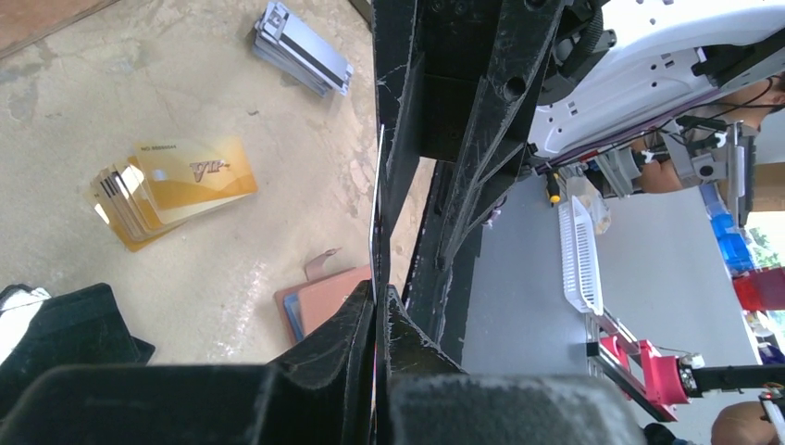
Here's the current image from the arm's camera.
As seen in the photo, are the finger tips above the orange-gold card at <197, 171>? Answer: No
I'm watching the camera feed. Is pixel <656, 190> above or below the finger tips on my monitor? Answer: Above
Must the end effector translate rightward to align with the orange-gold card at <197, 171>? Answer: No
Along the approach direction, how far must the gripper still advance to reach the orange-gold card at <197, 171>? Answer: 16.0 cm
